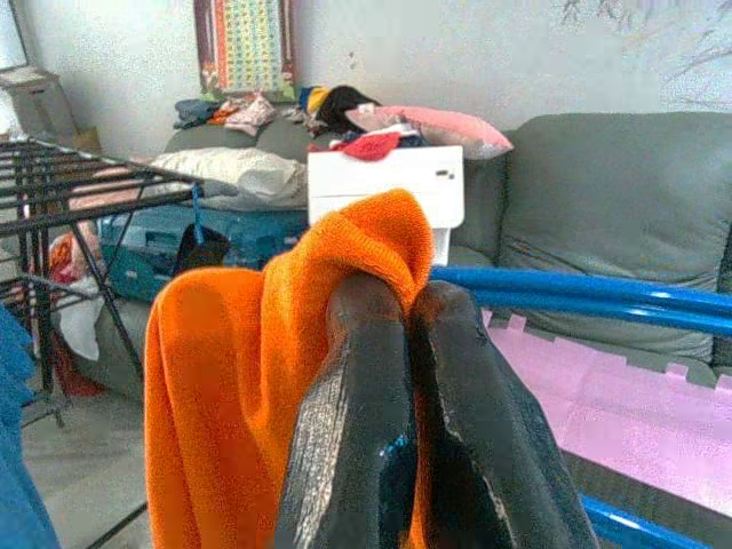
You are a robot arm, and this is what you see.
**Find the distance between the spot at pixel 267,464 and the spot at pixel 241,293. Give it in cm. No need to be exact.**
4 centimeters

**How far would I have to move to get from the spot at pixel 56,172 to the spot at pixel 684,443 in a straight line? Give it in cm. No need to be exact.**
127 centimeters

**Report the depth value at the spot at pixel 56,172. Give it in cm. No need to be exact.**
95 centimeters

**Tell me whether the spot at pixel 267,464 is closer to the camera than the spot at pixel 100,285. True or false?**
True

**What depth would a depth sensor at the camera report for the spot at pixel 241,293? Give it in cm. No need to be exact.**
12 centimeters

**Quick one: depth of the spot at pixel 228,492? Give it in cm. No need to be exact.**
12 centimeters

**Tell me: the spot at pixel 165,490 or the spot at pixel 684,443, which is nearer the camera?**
The spot at pixel 165,490

